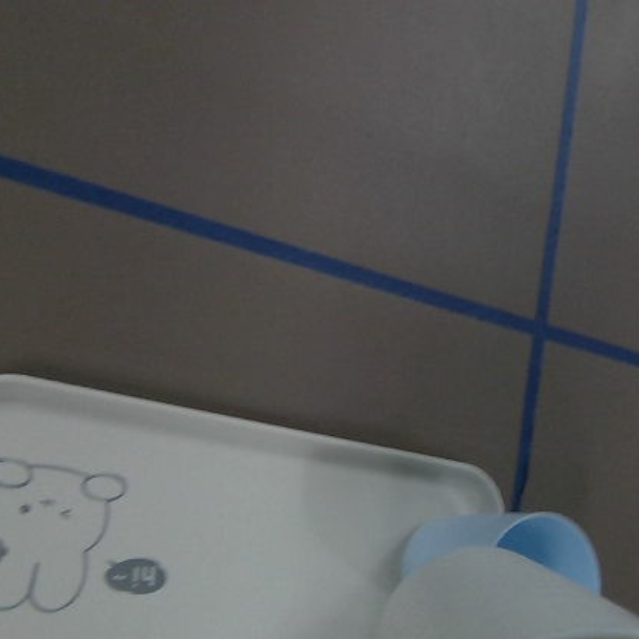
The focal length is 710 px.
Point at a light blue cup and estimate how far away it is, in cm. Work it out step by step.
Pixel: (547, 538)
Opposite edges: (409, 539), (595, 554)
Size in the image = √((595 − 409)² + (554 − 539)²) = 187 px
Actual size ≈ 9.8 cm
Depth = focal length × actual size ÷ size in the image = 710 × 9.8 ÷ 187 = 37.2 cm
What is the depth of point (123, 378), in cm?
34.1
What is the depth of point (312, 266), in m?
0.390
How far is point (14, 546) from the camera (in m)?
0.311
